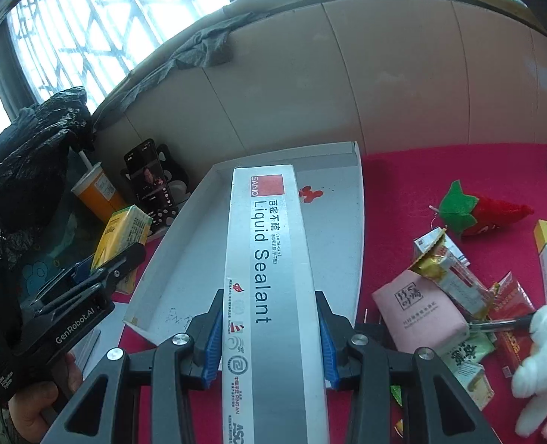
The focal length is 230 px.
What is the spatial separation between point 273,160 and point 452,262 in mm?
303

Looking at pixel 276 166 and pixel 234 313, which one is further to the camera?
pixel 276 166

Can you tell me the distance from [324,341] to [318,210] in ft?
0.71

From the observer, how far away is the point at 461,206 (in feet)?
0.53

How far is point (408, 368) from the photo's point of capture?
0.192ft

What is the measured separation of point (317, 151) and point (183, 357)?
12.68 inches

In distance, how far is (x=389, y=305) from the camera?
14.8 centimetres

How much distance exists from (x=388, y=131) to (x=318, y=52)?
15.9 cm

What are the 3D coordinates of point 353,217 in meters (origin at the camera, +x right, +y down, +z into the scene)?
(0.092, -0.006, 0.256)

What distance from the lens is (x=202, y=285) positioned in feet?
0.87

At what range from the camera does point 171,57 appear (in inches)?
10.99

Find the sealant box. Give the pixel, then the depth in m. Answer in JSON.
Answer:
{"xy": [269, 282], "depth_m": 0.102}

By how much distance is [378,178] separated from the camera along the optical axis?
294mm

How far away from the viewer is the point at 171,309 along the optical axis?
10.02 inches

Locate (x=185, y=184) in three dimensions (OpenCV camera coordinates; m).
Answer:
(-0.172, -0.075, 0.422)

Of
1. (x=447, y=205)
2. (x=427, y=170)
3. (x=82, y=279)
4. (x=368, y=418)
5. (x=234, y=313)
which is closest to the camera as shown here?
(x=368, y=418)

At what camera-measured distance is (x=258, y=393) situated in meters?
0.07

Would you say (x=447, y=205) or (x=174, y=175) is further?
(x=174, y=175)
